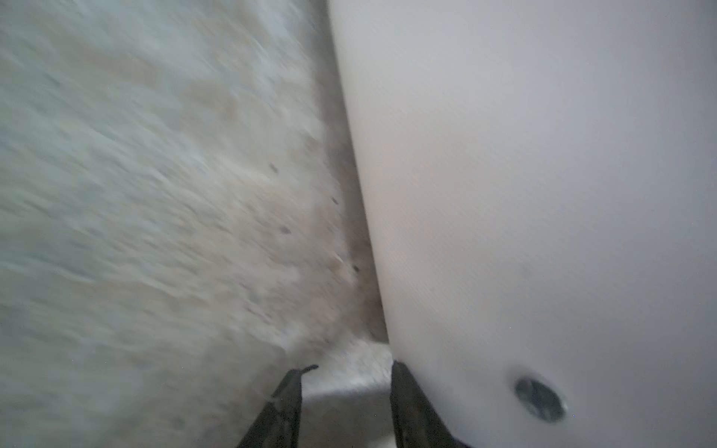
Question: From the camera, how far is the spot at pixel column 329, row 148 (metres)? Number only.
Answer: 0.110

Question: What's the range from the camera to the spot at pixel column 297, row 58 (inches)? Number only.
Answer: 4.0

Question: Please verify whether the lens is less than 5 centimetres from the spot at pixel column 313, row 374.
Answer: No

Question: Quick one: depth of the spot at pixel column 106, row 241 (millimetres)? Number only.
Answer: 67

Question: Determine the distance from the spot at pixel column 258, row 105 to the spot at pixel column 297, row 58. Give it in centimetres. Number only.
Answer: 2.8

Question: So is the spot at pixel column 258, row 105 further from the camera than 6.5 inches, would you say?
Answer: No

